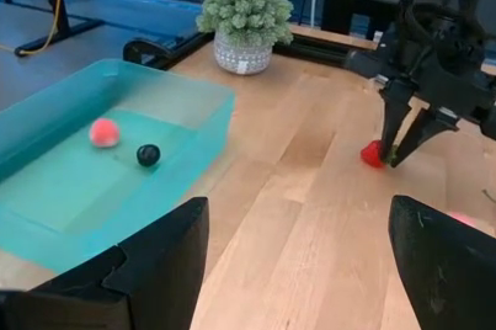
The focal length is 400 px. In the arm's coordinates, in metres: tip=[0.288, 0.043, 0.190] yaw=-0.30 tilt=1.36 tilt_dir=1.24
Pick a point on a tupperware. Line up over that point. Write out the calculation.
Tupperware: pixel (51, 175)
Where the gripper would land: below the image
Error right in the image ≈ -0.212 m
Error up in the image ≈ 0.251 m
Image right, in the arm's axes = (cos(yaw), sin(yaw)) = (cos(-0.30), sin(-0.30)) = (0.955, -0.296)
Image up, in the arm's axes = (-sin(yaw), cos(yaw)) = (0.296, 0.955)
Move = error right · image right + error up · image up = -0.212 · (0.955, -0.296) + 0.251 · (0.296, 0.955) = (-0.128, 0.302) m
Target = tip + move = (0.288, 0.043) + (-0.128, 0.302) = (0.160, 0.345) m
Distance to move = √((-0.128)² + 0.302²) = 0.328 m
Already lined up (within 0.02 m)? 0.328 ≥ 0.02, so no
